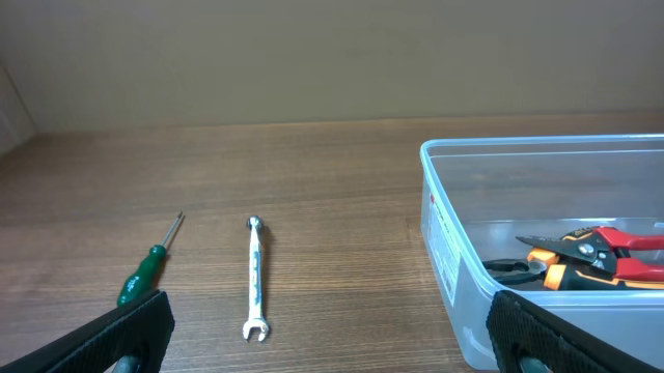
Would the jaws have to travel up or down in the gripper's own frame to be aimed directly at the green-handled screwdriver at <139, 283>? Down
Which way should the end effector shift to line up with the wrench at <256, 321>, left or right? Left
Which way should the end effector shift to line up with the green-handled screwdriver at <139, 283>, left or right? Left
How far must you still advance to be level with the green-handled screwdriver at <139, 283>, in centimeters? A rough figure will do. 16 cm
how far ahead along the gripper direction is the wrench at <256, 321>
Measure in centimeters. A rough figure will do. 12 cm
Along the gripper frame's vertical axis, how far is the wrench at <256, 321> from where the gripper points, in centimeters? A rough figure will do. 14 cm down
